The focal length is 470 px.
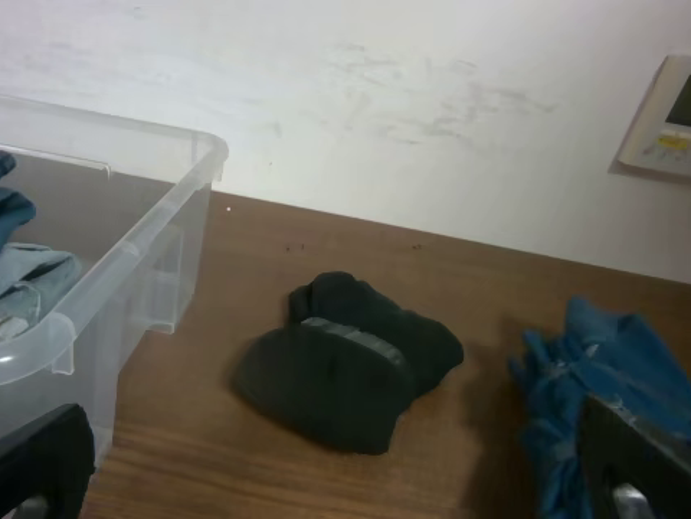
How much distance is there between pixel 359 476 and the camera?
0.946 ft

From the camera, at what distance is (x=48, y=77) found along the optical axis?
1.822ft

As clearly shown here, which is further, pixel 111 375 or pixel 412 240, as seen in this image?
pixel 412 240

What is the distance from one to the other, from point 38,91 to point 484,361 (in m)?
0.612

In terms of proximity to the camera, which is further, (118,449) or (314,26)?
(314,26)

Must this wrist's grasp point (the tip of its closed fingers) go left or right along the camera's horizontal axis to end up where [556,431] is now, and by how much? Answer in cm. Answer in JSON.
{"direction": "right", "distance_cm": 13.5}

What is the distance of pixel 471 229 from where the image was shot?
65.5cm

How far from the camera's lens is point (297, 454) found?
291mm

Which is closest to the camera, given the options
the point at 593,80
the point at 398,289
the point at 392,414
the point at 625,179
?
the point at 392,414

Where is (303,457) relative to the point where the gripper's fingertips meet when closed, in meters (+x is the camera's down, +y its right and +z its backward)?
(0.089, -0.020, -0.196)

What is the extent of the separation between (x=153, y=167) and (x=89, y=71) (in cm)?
28.7

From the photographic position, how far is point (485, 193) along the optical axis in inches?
24.78

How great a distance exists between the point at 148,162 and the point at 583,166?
525 millimetres

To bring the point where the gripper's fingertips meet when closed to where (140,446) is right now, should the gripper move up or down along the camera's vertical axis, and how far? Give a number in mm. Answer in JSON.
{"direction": "down", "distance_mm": 77}

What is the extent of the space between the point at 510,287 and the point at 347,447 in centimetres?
35.1

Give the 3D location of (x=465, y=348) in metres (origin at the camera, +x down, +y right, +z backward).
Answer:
(0.080, 0.109, -0.433)

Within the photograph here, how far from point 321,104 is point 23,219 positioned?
1.208 ft

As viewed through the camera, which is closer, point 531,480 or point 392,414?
point 392,414

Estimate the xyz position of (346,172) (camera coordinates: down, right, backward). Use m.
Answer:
(-0.115, 0.000, -0.615)

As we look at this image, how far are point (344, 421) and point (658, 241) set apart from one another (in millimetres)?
589

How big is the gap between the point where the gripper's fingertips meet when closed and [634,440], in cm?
5.6

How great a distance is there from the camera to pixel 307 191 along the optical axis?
2.059 feet

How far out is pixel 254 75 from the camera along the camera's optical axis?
0.557 meters

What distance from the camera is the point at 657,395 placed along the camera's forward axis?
32.7cm

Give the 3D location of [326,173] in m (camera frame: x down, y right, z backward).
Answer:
(-0.113, -0.026, -0.615)

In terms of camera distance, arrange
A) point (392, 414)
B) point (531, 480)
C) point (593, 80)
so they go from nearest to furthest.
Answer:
point (392, 414)
point (531, 480)
point (593, 80)

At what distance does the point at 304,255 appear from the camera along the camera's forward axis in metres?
0.522
